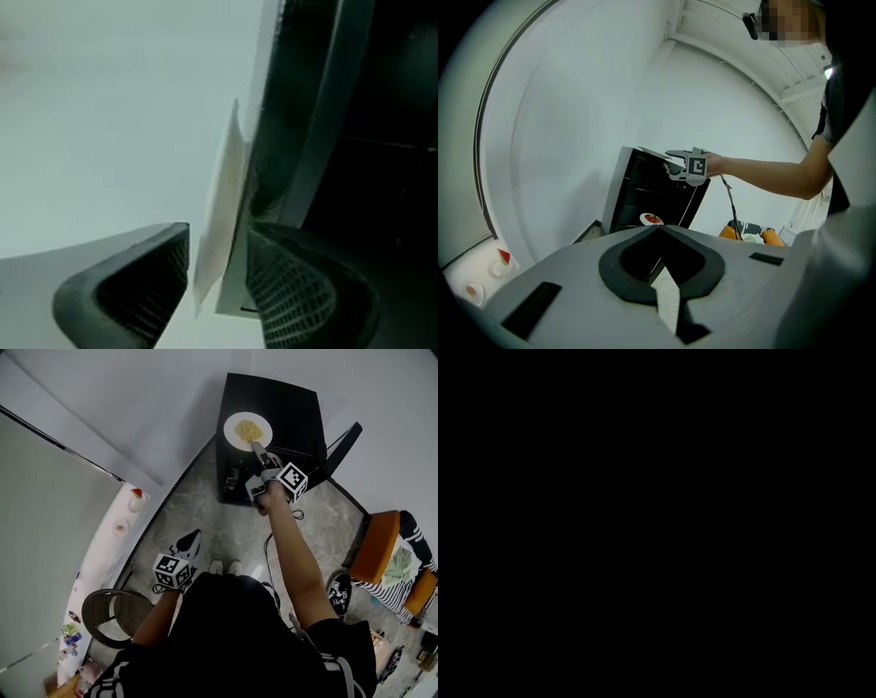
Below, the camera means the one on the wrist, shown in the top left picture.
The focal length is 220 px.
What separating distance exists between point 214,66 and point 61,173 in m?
0.688

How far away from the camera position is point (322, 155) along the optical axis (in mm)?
106

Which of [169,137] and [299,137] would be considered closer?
[299,137]

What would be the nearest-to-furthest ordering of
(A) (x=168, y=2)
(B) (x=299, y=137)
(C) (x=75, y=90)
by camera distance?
(B) (x=299, y=137)
(A) (x=168, y=2)
(C) (x=75, y=90)

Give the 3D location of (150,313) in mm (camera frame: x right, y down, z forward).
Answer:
(-26, 55, 85)

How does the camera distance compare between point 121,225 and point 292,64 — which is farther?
point 121,225

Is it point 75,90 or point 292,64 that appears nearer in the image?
point 292,64

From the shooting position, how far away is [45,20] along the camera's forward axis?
720 mm

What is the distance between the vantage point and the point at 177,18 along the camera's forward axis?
66.7 cm

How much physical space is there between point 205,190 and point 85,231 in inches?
14.34

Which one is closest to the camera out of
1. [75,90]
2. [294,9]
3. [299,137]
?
[294,9]

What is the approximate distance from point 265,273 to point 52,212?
74.8cm

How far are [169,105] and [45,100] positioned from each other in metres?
0.599

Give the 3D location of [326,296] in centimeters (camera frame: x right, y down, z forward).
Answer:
(3.1, 3.7, 6.3)

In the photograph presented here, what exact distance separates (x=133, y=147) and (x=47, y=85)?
2.121ft

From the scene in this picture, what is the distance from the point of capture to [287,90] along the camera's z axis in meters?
0.093

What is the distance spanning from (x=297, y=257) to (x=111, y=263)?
0.061 meters

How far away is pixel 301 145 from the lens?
10.5 cm

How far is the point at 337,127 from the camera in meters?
0.099

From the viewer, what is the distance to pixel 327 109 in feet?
0.297

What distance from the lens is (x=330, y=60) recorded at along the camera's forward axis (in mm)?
82

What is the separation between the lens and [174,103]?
81.9 centimetres

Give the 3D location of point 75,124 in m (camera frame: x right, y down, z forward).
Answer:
(-0.555, -0.168, 0.774)
